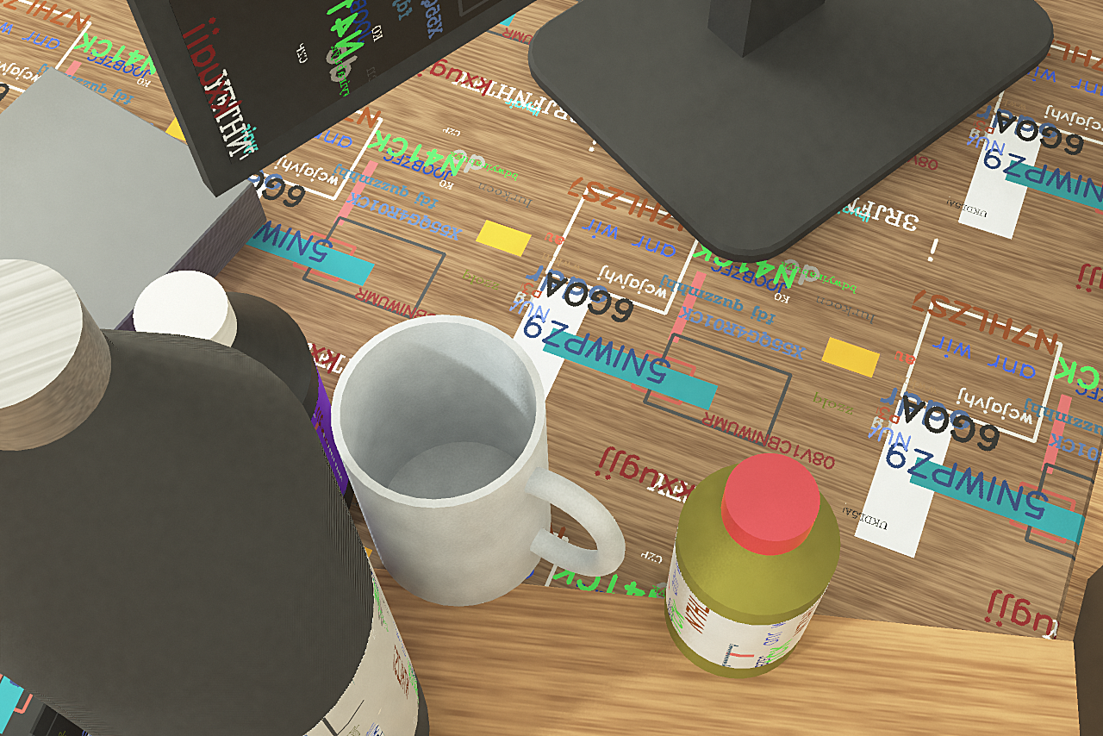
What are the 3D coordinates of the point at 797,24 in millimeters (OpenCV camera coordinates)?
(121, -168, 651)

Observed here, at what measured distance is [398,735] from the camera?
17.12 inches

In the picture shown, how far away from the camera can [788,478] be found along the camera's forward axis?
0.423m

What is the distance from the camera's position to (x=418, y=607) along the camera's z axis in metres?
0.526

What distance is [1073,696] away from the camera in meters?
0.505

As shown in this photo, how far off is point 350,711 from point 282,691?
56mm

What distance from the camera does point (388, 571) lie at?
0.533m

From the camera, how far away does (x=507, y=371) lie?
0.481m

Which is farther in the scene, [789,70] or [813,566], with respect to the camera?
[789,70]

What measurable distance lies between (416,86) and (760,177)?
174mm

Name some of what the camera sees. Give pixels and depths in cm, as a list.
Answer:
- mug [453, 441]: 55.4 cm

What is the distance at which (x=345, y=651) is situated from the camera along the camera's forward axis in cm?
34.0

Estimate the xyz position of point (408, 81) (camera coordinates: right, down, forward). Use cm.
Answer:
(-7.0, -14.1, 65.1)

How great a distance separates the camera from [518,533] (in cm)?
48.4

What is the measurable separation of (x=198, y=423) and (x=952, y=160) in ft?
1.491

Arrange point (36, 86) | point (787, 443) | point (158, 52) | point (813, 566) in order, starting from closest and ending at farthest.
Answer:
point (158, 52) → point (813, 566) → point (787, 443) → point (36, 86)

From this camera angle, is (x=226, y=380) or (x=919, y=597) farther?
(x=919, y=597)

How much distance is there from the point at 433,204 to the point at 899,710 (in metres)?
0.300
